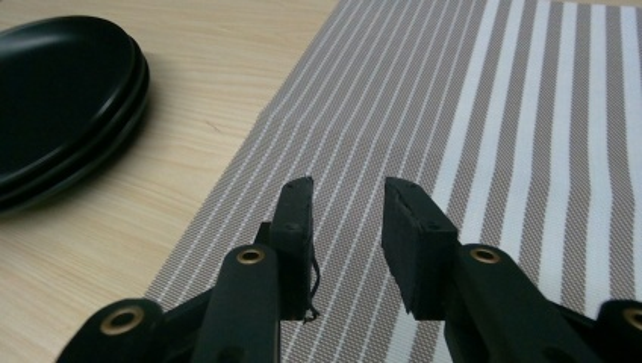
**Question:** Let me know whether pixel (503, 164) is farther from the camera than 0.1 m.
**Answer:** Yep

